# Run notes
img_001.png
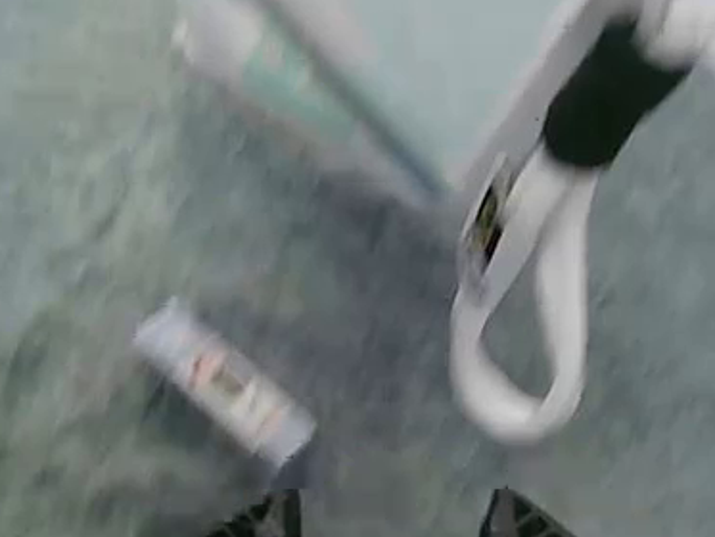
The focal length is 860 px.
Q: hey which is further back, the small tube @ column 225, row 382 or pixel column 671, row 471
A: pixel column 671, row 471
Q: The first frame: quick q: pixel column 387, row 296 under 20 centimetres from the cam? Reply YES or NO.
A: NO
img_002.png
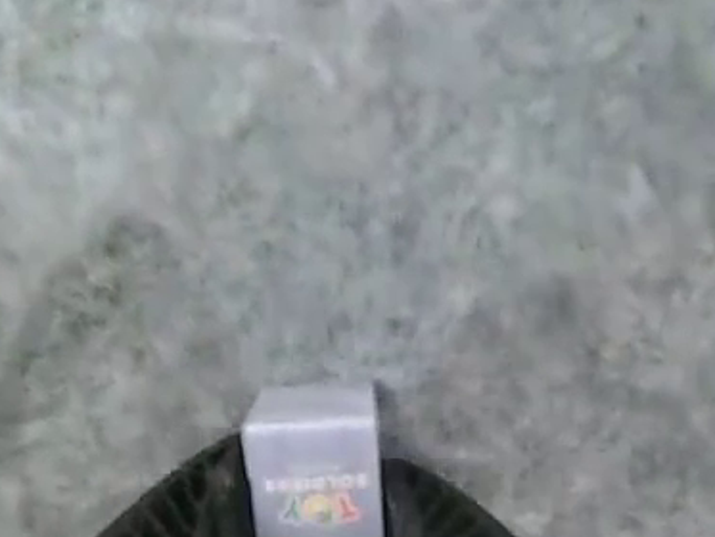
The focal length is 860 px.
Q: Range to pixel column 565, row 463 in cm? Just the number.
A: 12.6
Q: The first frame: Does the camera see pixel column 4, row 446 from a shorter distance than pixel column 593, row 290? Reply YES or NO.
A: YES
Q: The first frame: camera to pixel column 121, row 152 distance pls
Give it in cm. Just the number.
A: 31.7
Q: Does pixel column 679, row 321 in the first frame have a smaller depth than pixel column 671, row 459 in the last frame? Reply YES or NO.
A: NO
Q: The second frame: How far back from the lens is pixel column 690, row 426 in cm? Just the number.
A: 12.7
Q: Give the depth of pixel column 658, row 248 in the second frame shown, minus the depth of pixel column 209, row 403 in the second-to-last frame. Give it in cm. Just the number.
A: -13.9
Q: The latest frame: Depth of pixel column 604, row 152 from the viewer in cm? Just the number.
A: 12.2
